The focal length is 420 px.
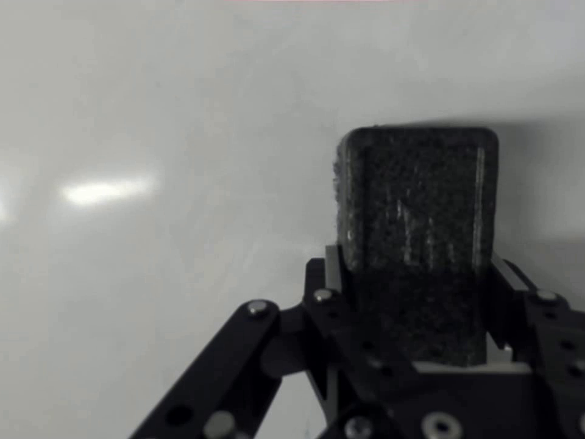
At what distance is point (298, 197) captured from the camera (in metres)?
0.162

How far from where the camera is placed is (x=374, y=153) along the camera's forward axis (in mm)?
131

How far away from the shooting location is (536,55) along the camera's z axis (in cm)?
14.8

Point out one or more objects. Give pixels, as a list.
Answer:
- black block (422,196)

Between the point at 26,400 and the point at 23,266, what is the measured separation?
5.6cm

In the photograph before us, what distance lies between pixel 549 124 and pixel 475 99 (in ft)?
0.098

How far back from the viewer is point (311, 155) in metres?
0.160

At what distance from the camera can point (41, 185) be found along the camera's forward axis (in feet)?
0.537

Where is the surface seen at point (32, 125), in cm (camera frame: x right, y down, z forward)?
(-9.4, -3.4, 16.1)

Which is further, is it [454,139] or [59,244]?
[59,244]

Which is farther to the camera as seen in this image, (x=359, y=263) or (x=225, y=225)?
(x=225, y=225)

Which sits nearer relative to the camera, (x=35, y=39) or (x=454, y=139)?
(x=454, y=139)

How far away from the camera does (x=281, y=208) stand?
0.535ft

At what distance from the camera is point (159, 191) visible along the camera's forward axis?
163 millimetres

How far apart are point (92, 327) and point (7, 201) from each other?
0.057m

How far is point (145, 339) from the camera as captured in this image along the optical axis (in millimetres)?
172

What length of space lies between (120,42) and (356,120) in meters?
0.090

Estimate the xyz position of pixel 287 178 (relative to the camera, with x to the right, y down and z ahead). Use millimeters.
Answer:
(-2, -16, 162)
